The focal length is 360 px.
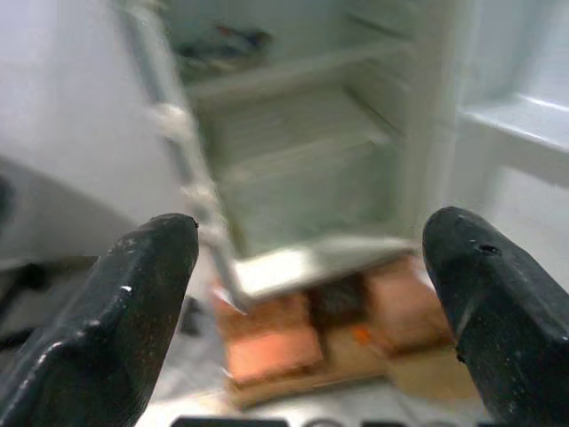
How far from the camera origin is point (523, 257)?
0.235 ft

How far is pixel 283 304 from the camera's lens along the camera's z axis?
2.737ft

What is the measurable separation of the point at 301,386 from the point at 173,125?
2.058ft

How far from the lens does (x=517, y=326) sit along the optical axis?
2.46 inches

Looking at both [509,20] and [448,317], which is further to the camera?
[509,20]

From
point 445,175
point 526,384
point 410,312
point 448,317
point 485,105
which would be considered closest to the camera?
point 526,384

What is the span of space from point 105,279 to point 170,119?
443 mm

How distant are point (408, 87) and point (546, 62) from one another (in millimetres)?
254

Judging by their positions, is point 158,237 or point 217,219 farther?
point 217,219

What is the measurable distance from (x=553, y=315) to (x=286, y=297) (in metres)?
0.785

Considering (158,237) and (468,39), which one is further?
(468,39)

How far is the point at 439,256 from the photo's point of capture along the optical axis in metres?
0.090

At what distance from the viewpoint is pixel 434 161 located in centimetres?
52.5

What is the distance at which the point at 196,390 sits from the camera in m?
0.857

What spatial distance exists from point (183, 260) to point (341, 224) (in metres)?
0.775

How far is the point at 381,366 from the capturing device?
810 mm

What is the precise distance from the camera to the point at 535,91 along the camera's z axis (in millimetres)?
439

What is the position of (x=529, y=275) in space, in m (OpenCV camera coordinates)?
(0.045, 0.011, 0.066)

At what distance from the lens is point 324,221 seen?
0.830 meters

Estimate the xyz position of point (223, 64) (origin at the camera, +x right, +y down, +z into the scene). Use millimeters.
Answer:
(-97, -237, 571)

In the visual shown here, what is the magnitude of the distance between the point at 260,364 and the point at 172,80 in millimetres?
639

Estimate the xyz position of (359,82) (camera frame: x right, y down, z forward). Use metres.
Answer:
(0.169, -0.299, 0.815)

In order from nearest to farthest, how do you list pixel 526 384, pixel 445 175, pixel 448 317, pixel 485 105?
pixel 526 384 < pixel 448 317 < pixel 485 105 < pixel 445 175
